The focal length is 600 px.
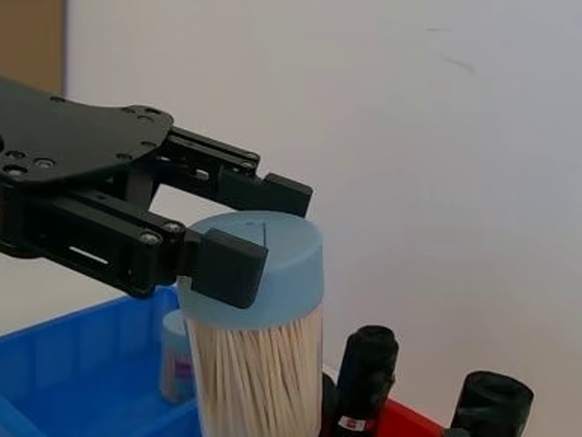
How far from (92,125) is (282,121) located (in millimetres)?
455

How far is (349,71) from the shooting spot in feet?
1.929

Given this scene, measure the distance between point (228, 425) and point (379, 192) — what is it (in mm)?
419

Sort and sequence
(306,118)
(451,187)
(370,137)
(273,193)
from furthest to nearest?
1. (306,118)
2. (370,137)
3. (451,187)
4. (273,193)

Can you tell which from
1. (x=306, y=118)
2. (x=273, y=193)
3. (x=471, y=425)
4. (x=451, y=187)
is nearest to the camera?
(x=273, y=193)

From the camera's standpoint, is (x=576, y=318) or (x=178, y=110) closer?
(x=576, y=318)

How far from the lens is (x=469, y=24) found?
50.7cm

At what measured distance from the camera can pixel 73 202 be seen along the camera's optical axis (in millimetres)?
164

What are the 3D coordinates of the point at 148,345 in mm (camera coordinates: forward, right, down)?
(632, -153, 137)

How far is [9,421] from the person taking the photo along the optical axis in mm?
415

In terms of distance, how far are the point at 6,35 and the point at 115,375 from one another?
1.639 feet

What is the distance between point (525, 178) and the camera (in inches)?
19.59

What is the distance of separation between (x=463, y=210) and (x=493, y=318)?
0.104m

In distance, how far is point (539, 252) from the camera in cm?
50.1

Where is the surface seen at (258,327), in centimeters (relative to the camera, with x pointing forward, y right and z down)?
(18.0, -1.0, 3.4)

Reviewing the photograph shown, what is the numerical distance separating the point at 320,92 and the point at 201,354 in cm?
45.9

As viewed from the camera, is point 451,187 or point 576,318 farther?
point 451,187

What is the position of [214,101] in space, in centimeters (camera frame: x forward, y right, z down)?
(70.7, -8.8, -13.5)

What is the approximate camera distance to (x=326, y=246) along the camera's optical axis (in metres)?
0.645

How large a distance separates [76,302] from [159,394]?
0.191m

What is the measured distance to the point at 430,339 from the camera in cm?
58.3

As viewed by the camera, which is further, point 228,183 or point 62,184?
point 228,183

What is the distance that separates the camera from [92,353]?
1.890 ft
